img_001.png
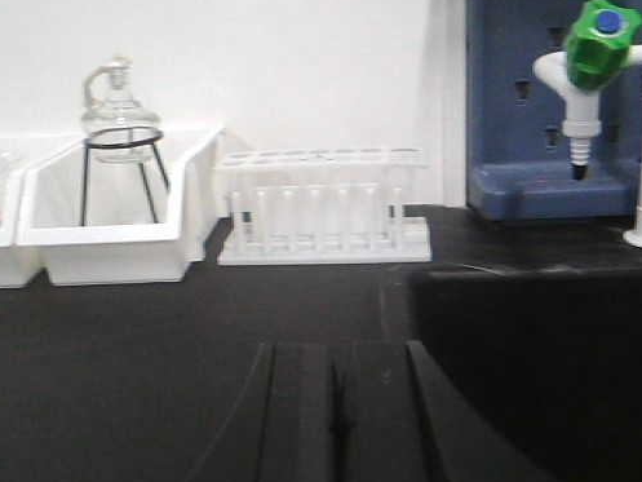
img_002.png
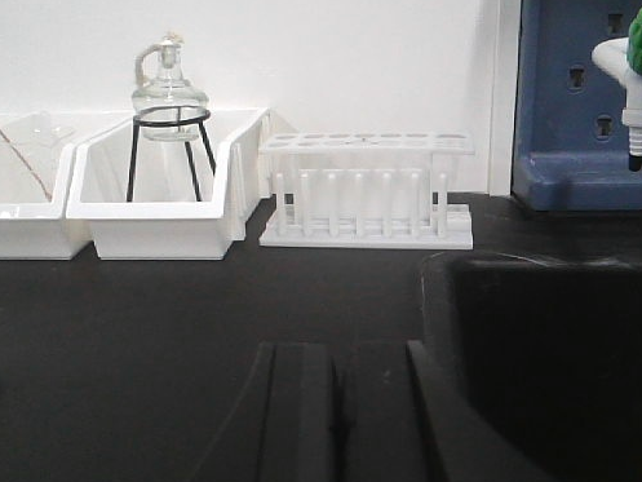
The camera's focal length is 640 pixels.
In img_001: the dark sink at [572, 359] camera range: 62.5 cm
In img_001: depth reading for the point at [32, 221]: 62.9 cm
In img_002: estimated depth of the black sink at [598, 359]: 61.7 cm
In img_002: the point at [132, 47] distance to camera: 79.3 cm
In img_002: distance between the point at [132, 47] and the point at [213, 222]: 30.4 cm
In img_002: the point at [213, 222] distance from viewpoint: 62.7 cm
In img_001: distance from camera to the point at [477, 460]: 8.0 cm
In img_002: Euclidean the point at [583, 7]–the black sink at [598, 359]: 37.0 cm
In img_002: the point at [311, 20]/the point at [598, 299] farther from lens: the point at [311, 20]
